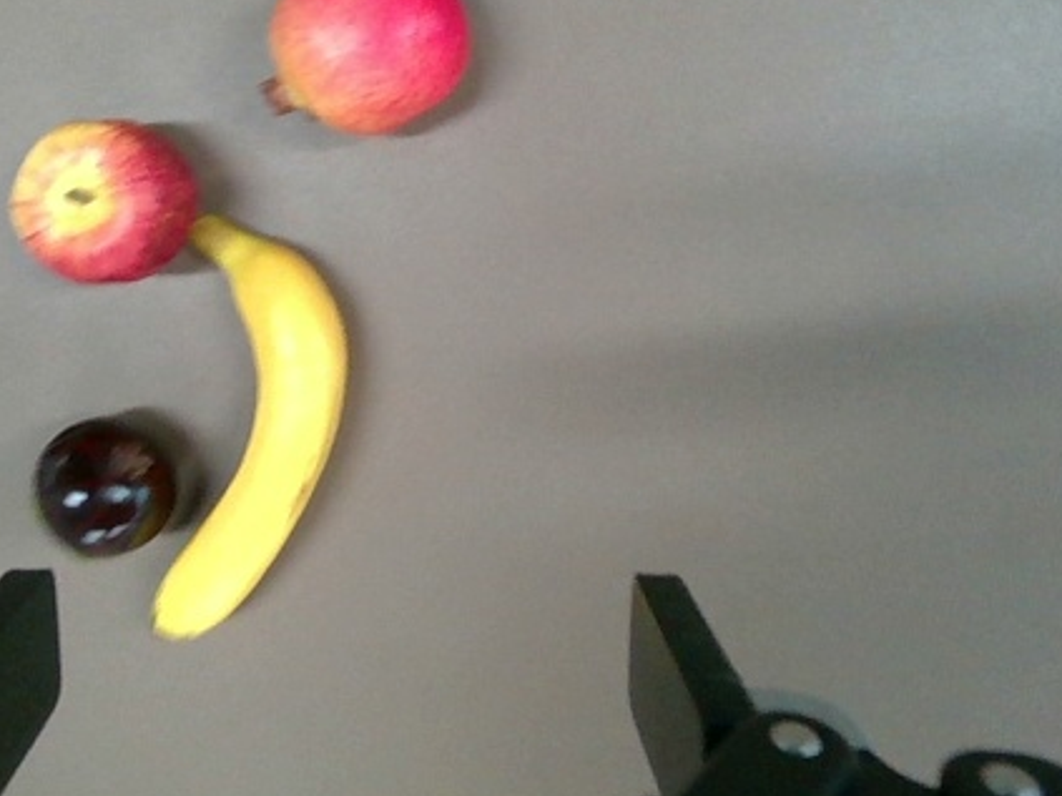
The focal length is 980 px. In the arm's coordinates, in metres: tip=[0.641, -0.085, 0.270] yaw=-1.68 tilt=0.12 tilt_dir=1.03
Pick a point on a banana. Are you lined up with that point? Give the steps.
Banana: at (287, 310)
Spot straight below the gripper: (449, 369)
Gap right in the picture ≈ -0.065 m
Gap up in the picture ≈ 0.031 m
Picture right, in the arm's axes = (cos(yaw), sin(yaw)) = (cos(-1.68), sin(-1.68)) = (-0.109, -0.994)
Picture up, in the arm's axes = (-sin(yaw), cos(yaw)) = (0.994, -0.109)
Move = gap right × picture right + gap up × picture up = -0.065 × (-0.109, -0.994) + 0.031 × (0.994, -0.109) = (0.038, 0.061) m
New position = tip + move = (0.641, -0.085) + (0.038, 0.061) = (0.679, -0.024) m
Distance to move = √(0.038² + 0.061²) = 0.072 m
Lined up (within 0.02 m)? 0.072 ≥ 0.02, so no
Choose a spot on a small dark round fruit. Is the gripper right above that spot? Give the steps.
Small dark round fruit: at (104, 483)
Spot straight below the gripper: (449, 369)
Gap right in the picture ≈ -0.144 m
Gap up in the picture ≈ -0.040 m
Picture right, in the arm's axes = (cos(yaw), sin(yaw)) = (cos(-1.68), sin(-1.68)) = (-0.109, -0.994)
Picture up, in the arm's axes = (-sin(yaw), cos(yaw)) = (0.994, -0.109)
Move = gap right × picture right + gap up × picture up = -0.144 × (-0.109, -0.994) + (-0.040) × (0.994, -0.109) = (-0.024, 0.147) m
New position = tip + move = (0.641, -0.085) + (-0.024, 0.147) = (0.617, 0.062) m
Distance to move = √((-0.024)² + 0.147²) = 0.149 m
Lined up (within 0.02 m)? 0.149 ≥ 0.02, so no
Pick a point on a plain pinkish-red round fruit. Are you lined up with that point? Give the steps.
Plain pinkish-red round fruit: at (372, 21)
Spot straight below the gripper: (449, 369)
Gap right in the picture ≈ -0.021 m
Gap up in the picture ≈ 0.143 m
Picture right, in the arm's axes = (cos(yaw), sin(yaw)) = (cos(-1.68), sin(-1.68)) = (-0.109, -0.994)
Picture up, in the arm's axes = (-sin(yaw), cos(yaw)) = (0.994, -0.109)
Move = gap right × picture right + gap up × picture up = -0.021 × (-0.109, -0.994) + 0.143 × (0.994, -0.109) = (0.144, 0.005) m
New position = tip + move = (0.641, -0.085) + (0.144, 0.005) = (0.785, -0.080) m
Distance to move = √(0.144² + 0.005²) = 0.144 m
Lined up (within 0.02 m)? 0.144 ≥ 0.02, so no
